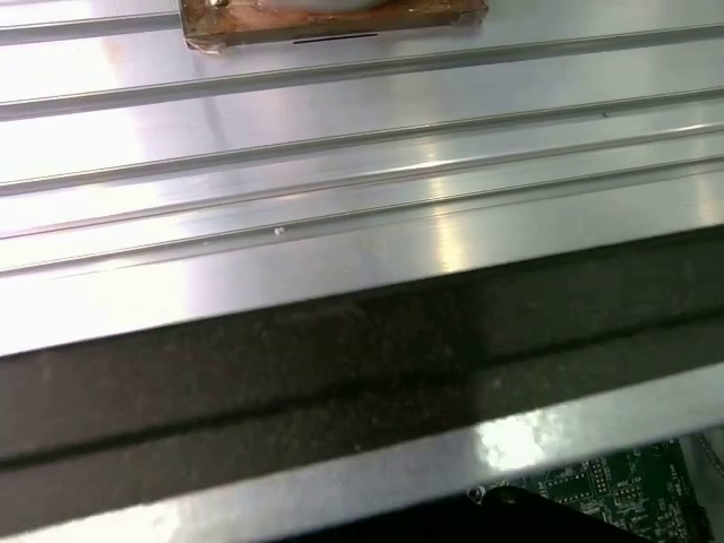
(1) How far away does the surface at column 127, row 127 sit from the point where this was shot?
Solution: The surface at column 127, row 127 sits about 21.8 cm away.
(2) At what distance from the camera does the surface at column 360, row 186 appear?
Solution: Looks like 22.7 cm.
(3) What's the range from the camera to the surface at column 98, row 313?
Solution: Looks like 20.3 cm.
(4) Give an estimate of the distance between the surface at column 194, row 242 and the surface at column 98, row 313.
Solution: My estimate is 5.3 cm.
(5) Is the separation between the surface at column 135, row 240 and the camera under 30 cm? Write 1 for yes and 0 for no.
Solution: 1
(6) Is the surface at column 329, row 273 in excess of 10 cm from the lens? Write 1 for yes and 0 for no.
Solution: 1
